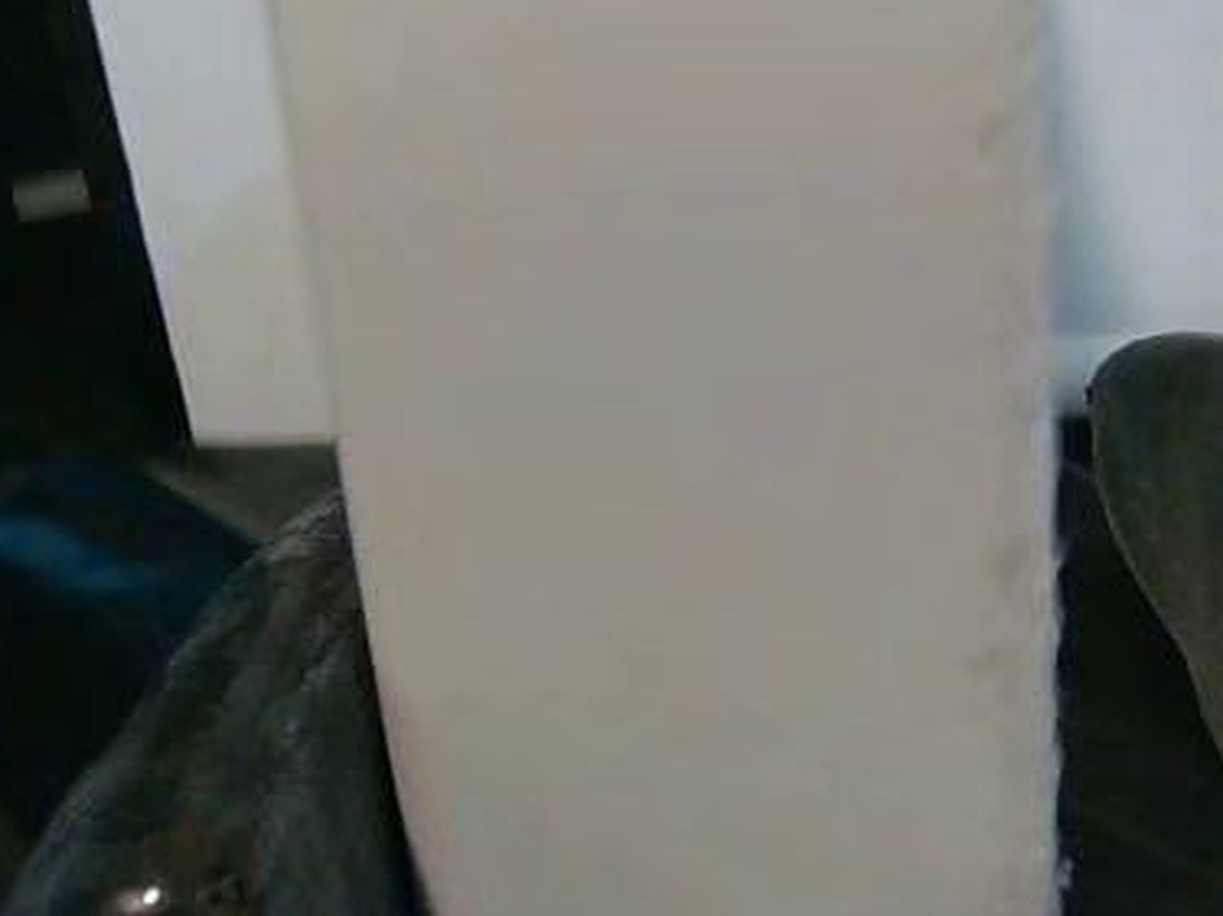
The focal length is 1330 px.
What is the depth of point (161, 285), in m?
0.784
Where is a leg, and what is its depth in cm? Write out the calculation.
Location: (666, 356)
Endpoints: (323, 329), (1043, 321)
Size in the image = √((1043 - 323)² + (329 - 321)²) = 720 px
Actual size ≈ 3.4 cm
Depth = focal length × actual size / size in the image = 1330 × 3.4 / 720 = 6.3 cm
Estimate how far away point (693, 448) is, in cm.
6.2
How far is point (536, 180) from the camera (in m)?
0.061
